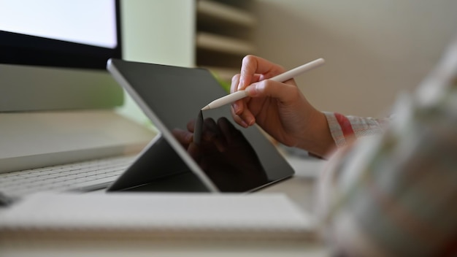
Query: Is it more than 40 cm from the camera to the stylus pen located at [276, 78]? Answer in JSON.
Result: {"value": true}
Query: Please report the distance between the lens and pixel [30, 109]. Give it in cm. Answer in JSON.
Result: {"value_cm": 54.3}
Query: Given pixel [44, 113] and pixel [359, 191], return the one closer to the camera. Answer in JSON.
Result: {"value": "pixel [359, 191]"}
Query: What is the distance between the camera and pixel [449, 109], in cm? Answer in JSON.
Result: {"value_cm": 20.8}
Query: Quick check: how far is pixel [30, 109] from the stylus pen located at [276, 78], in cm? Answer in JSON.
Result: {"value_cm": 33.0}
